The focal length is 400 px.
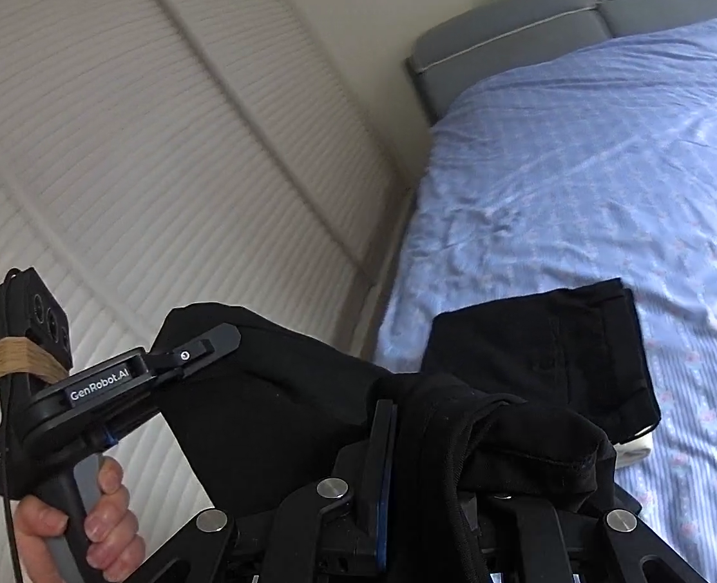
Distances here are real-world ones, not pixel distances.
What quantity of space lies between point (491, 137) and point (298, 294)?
0.917m

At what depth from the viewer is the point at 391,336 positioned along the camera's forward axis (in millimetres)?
785

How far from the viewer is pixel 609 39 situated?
4.001 ft

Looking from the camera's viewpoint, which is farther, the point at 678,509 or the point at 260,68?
the point at 260,68

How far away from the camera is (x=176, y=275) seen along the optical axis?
3.681 feet

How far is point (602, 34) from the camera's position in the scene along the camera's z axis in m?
1.228

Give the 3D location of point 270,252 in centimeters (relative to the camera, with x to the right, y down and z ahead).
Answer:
(-33.2, -14.6, 146.9)

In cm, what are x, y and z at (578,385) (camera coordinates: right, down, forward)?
(24.6, 10.7, 39.0)

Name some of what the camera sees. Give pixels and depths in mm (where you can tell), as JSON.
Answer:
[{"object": "black pants", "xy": [292, 408]}, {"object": "hem", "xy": [626, 363], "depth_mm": 368}]

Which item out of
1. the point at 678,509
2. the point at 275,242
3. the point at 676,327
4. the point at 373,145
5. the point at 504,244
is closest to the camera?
the point at 678,509

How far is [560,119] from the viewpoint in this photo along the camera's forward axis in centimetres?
103.8

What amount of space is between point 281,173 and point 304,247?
33.3cm

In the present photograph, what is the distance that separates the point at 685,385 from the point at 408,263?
683 mm

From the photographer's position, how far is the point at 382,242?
212.9 centimetres

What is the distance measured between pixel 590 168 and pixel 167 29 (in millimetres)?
1554

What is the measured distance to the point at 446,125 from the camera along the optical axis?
62.19 inches

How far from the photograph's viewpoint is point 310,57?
1.944 m
